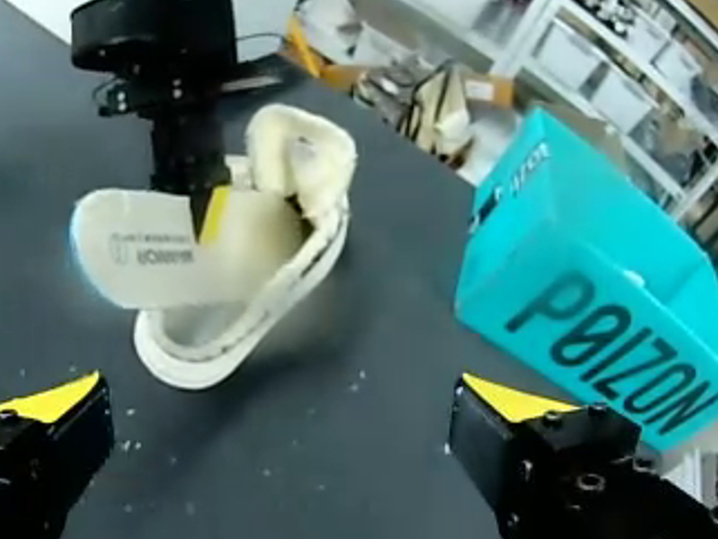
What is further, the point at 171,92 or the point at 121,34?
the point at 171,92

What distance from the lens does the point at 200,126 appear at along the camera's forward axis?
0.273 metres

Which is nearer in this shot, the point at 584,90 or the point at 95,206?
the point at 95,206

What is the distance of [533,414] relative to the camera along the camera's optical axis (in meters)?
0.094

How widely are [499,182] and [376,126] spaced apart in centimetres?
20.9

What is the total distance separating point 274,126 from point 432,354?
254 millimetres

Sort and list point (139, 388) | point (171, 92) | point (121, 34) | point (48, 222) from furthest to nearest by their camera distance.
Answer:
1. point (48, 222)
2. point (139, 388)
3. point (171, 92)
4. point (121, 34)

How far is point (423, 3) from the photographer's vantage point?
201.5 centimetres

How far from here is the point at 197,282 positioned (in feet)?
0.924

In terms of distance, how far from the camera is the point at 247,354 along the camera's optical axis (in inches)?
12.69

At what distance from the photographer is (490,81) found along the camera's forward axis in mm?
1992

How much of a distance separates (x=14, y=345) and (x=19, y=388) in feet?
0.107

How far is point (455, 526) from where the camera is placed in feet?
1.111

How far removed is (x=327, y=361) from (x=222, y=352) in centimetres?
10.6

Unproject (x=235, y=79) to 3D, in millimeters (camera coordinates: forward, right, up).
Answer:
(268, -74, 118)

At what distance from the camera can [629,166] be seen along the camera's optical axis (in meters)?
2.124

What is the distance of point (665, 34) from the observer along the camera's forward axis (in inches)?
65.46

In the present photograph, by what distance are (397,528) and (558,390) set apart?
0.271 meters

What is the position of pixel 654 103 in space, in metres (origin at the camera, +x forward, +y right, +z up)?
(1.826, 1.434, 0.720)

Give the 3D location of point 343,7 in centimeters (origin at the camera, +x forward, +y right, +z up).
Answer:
(227.0, -4.8, 140.2)

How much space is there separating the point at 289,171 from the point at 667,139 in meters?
2.342

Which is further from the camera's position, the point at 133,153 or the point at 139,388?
the point at 133,153

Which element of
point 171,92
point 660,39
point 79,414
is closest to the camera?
point 79,414
